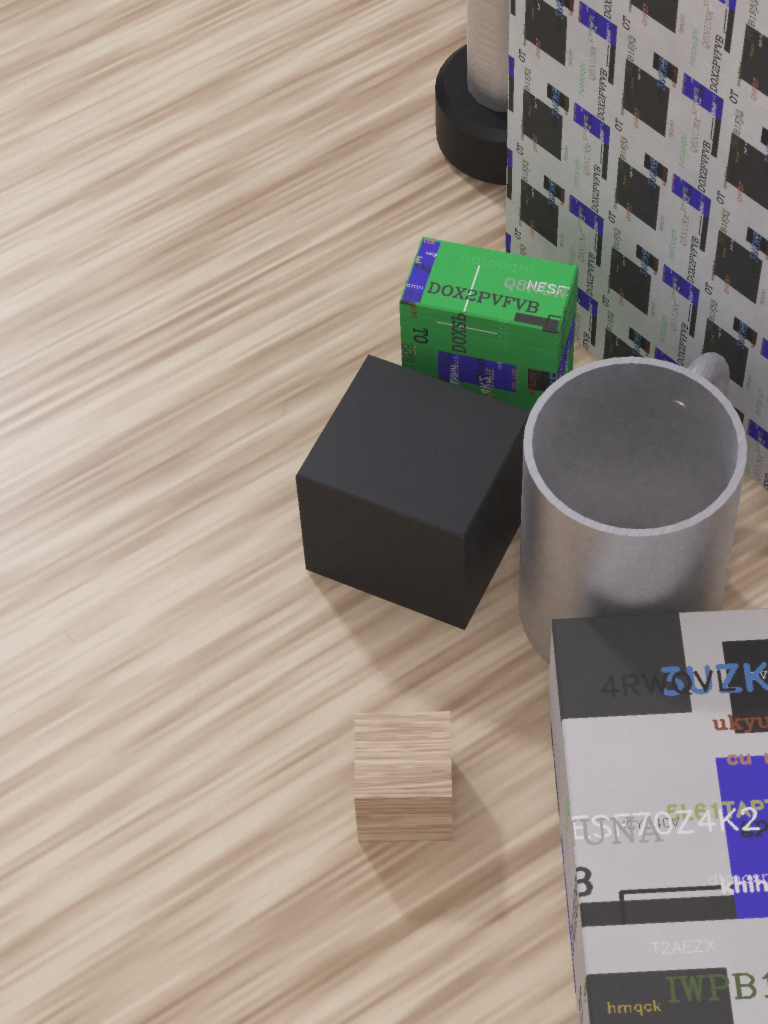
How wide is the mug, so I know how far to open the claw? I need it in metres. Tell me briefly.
Looks like 0.08 m.
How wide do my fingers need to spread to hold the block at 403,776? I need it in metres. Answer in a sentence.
I'd say 0.03 m.
